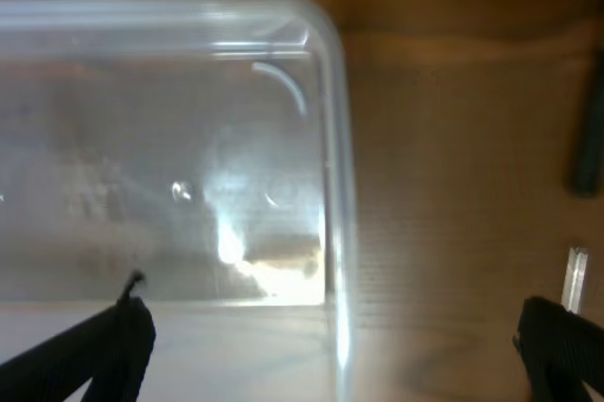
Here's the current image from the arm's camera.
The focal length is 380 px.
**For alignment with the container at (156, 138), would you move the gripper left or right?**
left

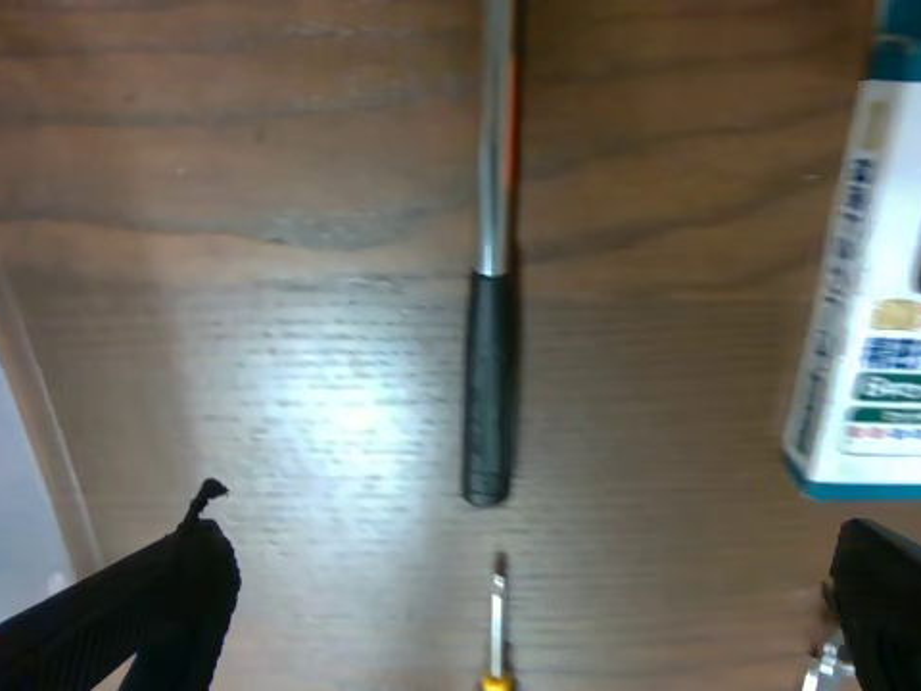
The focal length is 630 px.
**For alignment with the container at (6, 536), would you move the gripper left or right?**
left

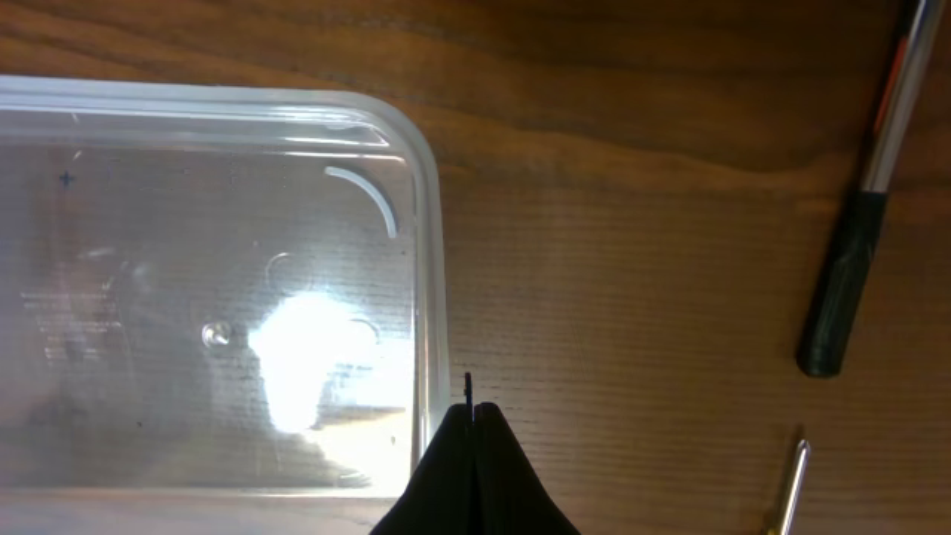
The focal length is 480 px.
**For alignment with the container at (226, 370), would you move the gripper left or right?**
left

